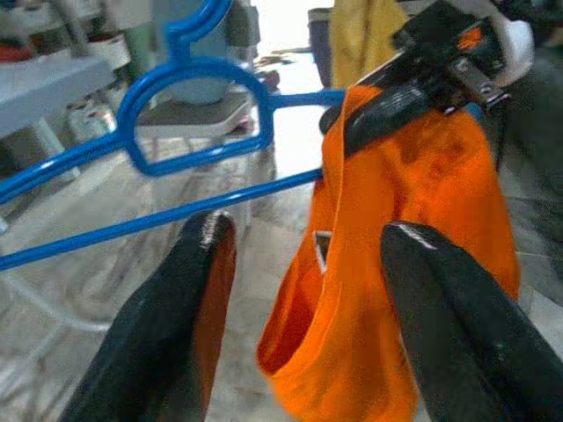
How far into the scene is the spot at pixel column 45, row 354, counting from the camera?
=> The depth is 984 millimetres.
Quick one: the spot at pixel column 6, row 106 nearer the lens than the spot at pixel column 68, row 359? (Y/N)
=> Y.
The spot at pixel column 162, row 267 nearer to the lens than the spot at pixel column 52, row 403? (Y/N)
=> Y.
Tell me the distance from the viewpoint to the spot at pixel column 207, row 260.
=> Somewhere near 73 millimetres.
Compute the depth of the spot at pixel column 208, row 286 in camera coordinates.
=> That's 67 millimetres.
